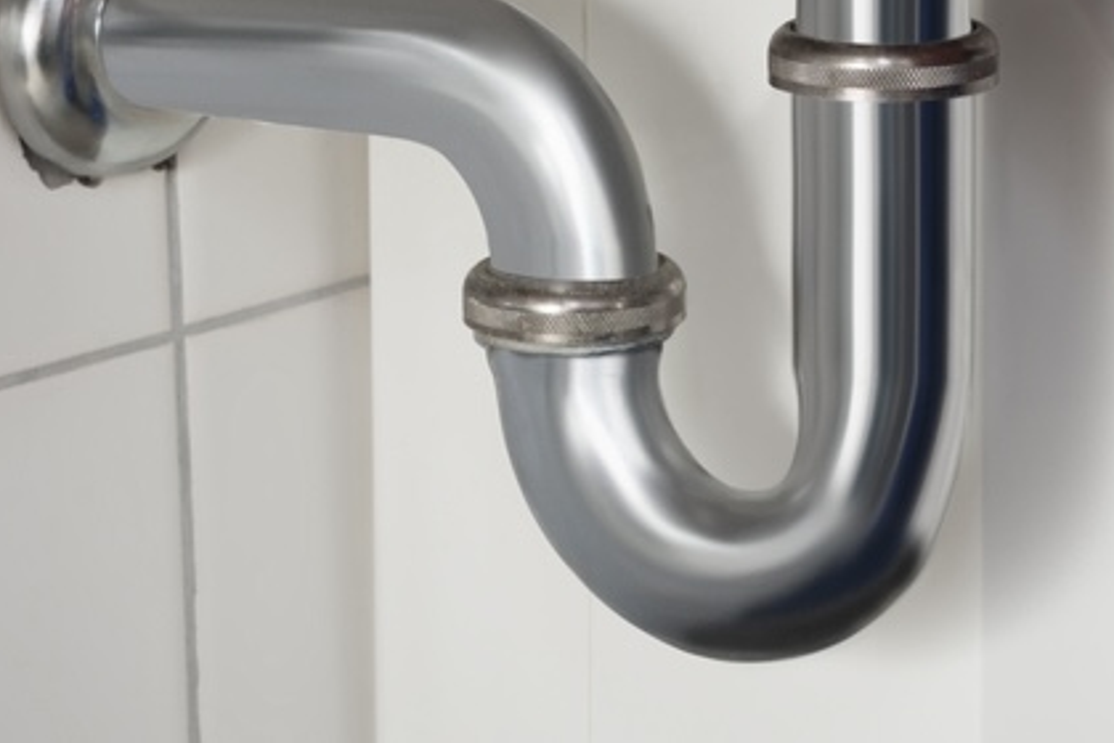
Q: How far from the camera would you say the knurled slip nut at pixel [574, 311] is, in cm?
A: 88.1 cm
